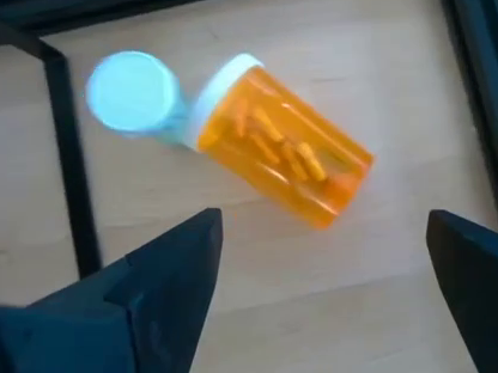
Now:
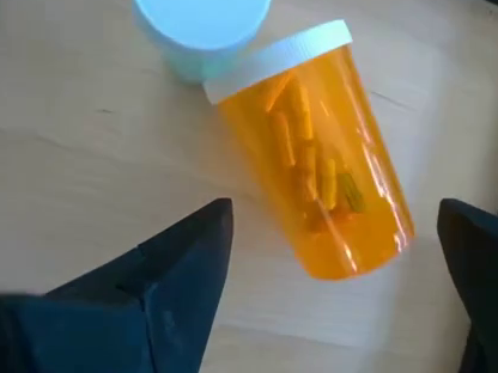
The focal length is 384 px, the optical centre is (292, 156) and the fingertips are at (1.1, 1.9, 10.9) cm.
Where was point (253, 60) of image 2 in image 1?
[195, 112]
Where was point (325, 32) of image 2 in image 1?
[232, 68]
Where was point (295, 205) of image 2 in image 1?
[283, 191]
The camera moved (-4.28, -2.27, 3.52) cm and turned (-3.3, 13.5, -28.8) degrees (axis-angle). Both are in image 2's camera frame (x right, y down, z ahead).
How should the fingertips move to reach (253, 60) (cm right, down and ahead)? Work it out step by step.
In image 1: (195, 112)
Lens distortion: small
Without the rotation = (195, 112) rotated by (3.3, -13.5, 28.8) degrees = (137, 16)
Shift in x = 137 − 253 = -116 px
Pixels from centre = 137 − 292 = -155 px
Depth = (focal length × move right − pixels from centre × move ahead) ÷ shift = (384 × (-4.28) − (-155) × 3.52) ÷ (-116) = (-1643.52 − (-545.6)) ÷ (-116) = -1097.92 ÷ (-116) = 9.5 cm
Right of the camera = (x − centre x) × depth ÷ focal length = (253 − 292) × 9.5 ÷ 384 = -1.0 cm
Down from the camera = (y − centre y) × depth ÷ focal length = (60 − 156) × 9.5 ÷ 384 = -2.4 cm
Offset = (right, down, depth) − fingertips = (-1.0, -2.4, 9.5) − (1.1, 1.9, 10.9) = (-2.1, -4.3, -1.4) cm
Is that point where the fingertips would close? no
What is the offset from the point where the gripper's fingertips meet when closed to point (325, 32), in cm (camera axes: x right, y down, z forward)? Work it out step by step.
In image 1: (232, 68)
Lens distortion: small
Without the rotation = (232, 68) rotated by (3.3, -13.5, 28.8) degrees = (197, -3)
Shift in x = 197 − 325 = -128 px
Pixels from centre = 197 − 292 = -95 px
Depth = (focal length × move right − pixels from centre × move ahead) ÷ shift = (384 × (-4.28) − (-95) × 3.52) ÷ (-128) = (-1643.52 − (-334.4)) ÷ (-128) = -1309.12 ÷ (-128) = 10.2 cm
Right of the camera = (x − centre x) × depth ÷ focal length = (325 − 292) × 10.2 ÷ 384 = 0.9 cm
Down from the camera = (y − centre y) × depth ÷ focal length = (32 − 156) × 10.2 ÷ 384 = -3.3 cm
Offset = (right, down, depth) − fingertips = (0.9, -3.3, 10.2) − (1.1, 1.9, 10.9) = (-0.2, -5.2, -0.7) cm
Is that point where the fingertips would close? no
